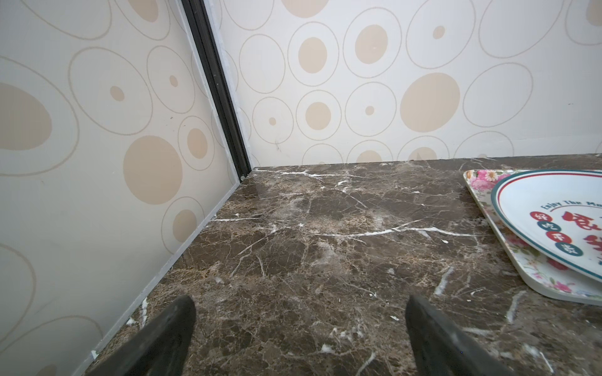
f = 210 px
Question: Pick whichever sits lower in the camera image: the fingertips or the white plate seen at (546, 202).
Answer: the fingertips

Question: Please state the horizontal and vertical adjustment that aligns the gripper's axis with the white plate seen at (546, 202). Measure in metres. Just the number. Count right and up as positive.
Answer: (0.317, -0.047)

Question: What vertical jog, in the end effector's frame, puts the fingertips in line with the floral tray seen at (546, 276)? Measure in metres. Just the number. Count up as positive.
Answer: -0.064

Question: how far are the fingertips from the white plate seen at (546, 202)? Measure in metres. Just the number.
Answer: 0.360

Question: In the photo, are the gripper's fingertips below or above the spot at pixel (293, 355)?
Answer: above

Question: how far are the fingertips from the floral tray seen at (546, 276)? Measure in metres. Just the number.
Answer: 0.246

